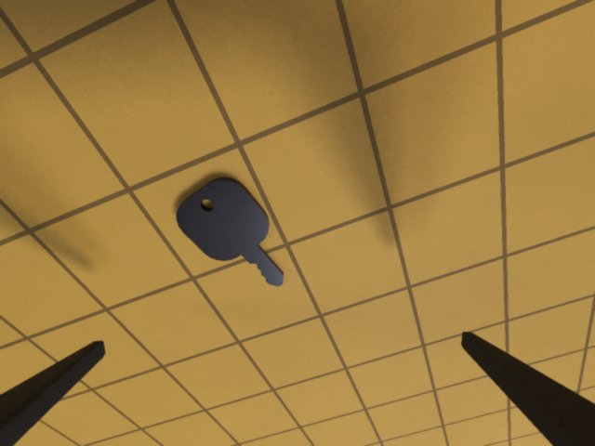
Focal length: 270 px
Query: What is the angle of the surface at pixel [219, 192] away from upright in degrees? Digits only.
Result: 90
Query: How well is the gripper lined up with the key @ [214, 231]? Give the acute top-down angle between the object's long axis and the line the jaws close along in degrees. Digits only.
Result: 58
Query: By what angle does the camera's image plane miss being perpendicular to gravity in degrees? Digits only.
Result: 27
